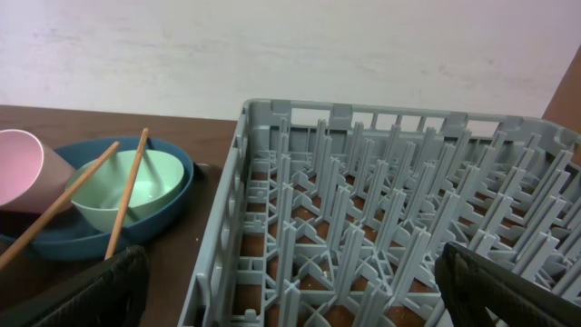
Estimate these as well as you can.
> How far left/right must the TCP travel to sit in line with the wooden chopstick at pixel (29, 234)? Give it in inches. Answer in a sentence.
Lining my fingers up with the wooden chopstick at pixel (29, 234) takes a sideways move of 8.3 inches left.
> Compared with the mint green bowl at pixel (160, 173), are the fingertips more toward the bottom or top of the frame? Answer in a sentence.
The fingertips are closer to the bottom edge than the mint green bowl at pixel (160, 173).
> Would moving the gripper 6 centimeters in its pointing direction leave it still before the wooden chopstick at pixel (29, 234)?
yes
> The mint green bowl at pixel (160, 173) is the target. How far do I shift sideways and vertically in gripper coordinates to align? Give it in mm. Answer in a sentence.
To center the mint green bowl at pixel (160, 173) on the tool axis, the gripper moves 165 millimeters left and 97 millimeters down.
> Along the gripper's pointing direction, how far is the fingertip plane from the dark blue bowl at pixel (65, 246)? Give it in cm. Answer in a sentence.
Measured along the approach axis, the fingertips are short of the dark blue bowl at pixel (65, 246) by 12.5 centimeters.
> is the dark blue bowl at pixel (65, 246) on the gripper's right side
no
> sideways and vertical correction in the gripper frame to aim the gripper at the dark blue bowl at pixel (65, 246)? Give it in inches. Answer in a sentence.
In gripper coordinates, pointing the fingers straight at the dark blue bowl at pixel (65, 246) calls for a shift of 7.6 inches left and 3.9 inches down.
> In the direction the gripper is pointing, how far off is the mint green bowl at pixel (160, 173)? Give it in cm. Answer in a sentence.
To be level with the mint green bowl at pixel (160, 173), the gripper must still advance 26.3 centimeters.
